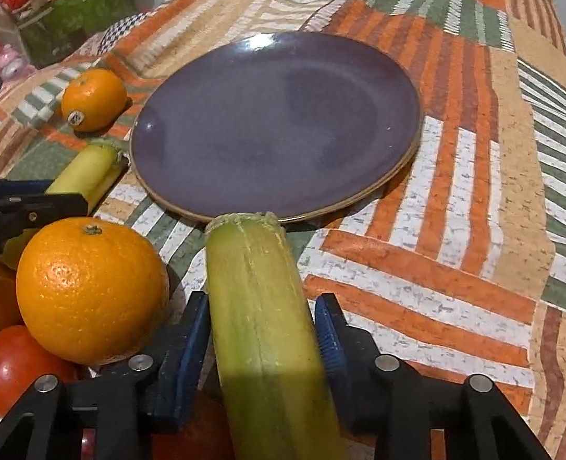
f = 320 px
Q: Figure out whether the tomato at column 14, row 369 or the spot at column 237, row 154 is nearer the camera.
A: tomato at column 14, row 369
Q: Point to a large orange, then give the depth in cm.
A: column 90, row 296, 9.2 centimeters
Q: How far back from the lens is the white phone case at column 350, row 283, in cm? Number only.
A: Not in view
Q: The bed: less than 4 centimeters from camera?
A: No bed in this image
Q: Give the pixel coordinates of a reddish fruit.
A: column 192, row 458
